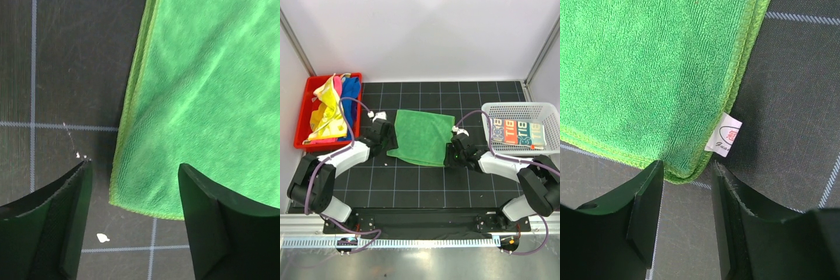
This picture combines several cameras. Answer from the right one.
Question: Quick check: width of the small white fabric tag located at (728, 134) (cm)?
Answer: 1.4cm

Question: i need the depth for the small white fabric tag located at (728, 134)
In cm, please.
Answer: 14.0cm

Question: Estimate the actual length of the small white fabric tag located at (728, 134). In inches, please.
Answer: 1.0in

